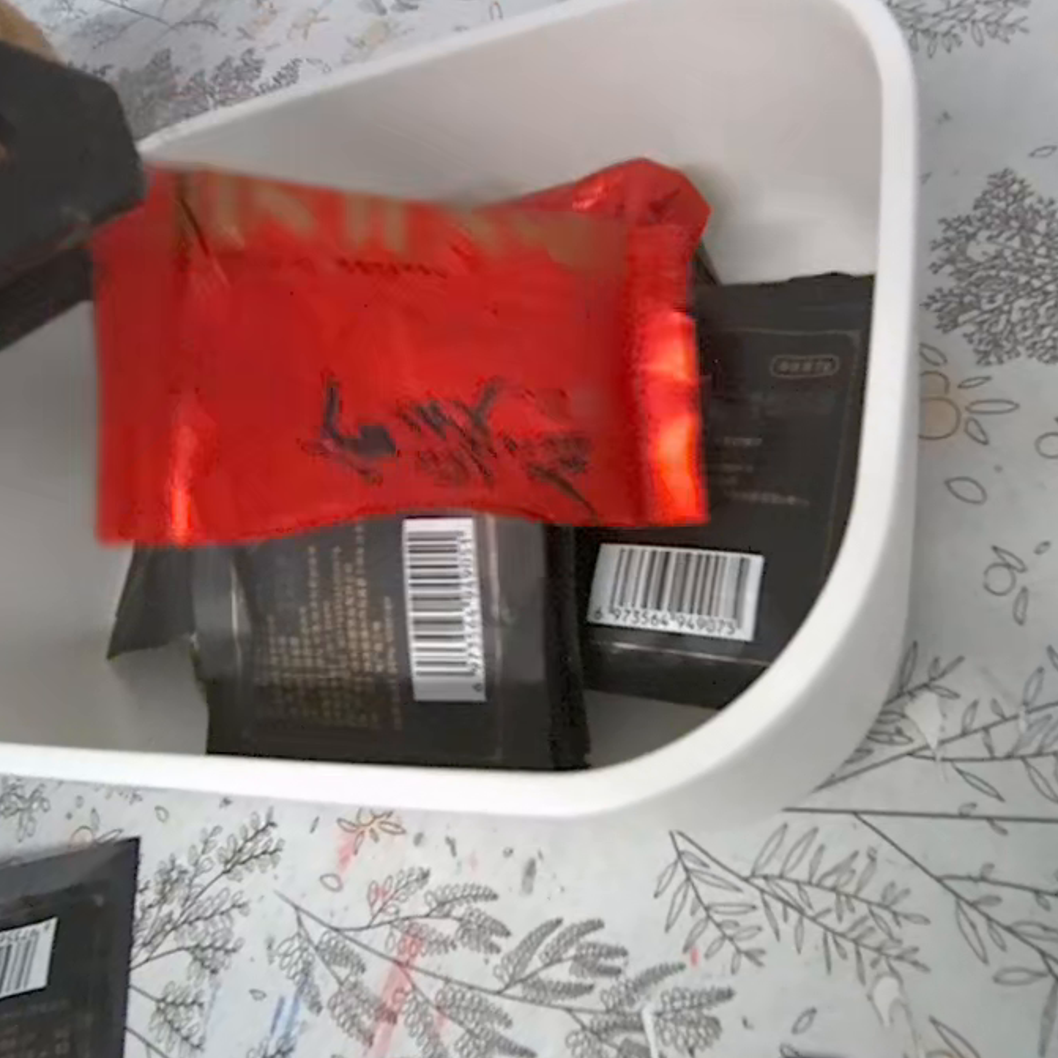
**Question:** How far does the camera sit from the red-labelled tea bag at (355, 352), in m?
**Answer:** About 0.175m from the camera.

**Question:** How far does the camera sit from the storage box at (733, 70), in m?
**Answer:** About 0.227m from the camera.

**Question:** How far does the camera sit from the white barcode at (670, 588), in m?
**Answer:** About 0.204m from the camera.

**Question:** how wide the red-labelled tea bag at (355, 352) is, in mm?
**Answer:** roughly 50mm

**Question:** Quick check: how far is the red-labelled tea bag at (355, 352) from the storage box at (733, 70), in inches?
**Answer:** Estimated: 4.2in.

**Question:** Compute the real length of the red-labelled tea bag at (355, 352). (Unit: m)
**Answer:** Probably 0.103m.

